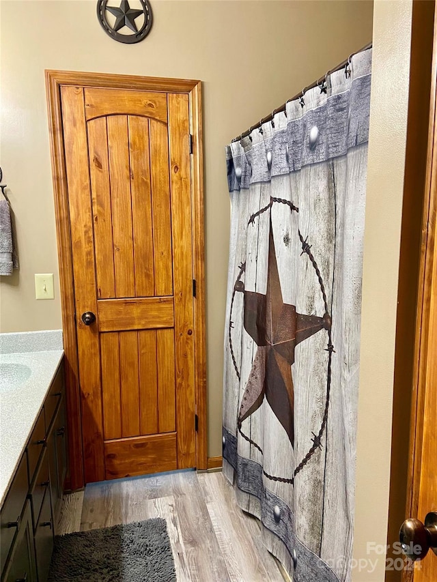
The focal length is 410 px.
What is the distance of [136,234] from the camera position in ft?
7.57

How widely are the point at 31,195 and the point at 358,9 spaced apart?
2.14 metres

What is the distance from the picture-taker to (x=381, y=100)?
80 cm

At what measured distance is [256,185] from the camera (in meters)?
1.98

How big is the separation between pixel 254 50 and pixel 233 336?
1603mm

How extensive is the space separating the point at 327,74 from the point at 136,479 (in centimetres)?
234

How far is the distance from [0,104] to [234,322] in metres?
1.62

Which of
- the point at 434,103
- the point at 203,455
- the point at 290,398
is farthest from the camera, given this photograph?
the point at 203,455

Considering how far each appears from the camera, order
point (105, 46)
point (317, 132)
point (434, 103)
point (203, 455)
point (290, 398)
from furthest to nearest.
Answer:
point (203, 455)
point (105, 46)
point (290, 398)
point (317, 132)
point (434, 103)

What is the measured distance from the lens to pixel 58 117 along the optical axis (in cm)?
211

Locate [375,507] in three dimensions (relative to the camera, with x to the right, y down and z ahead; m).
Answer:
(0.32, 0.45, 0.85)

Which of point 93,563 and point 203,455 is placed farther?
point 203,455

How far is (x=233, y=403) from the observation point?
2334 mm

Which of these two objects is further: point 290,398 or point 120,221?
point 120,221

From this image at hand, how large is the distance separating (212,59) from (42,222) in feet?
4.20

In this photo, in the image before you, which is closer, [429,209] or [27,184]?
[429,209]

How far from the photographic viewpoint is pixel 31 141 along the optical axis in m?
2.11

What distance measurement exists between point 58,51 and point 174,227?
3.43 feet

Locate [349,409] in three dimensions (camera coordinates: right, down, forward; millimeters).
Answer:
(402, 364, 1264)

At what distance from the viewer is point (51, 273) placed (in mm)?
2217

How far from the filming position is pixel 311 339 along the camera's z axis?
148cm

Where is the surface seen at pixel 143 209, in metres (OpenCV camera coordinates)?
(-0.42, -0.45, 2.30)

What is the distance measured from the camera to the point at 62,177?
2.15 metres
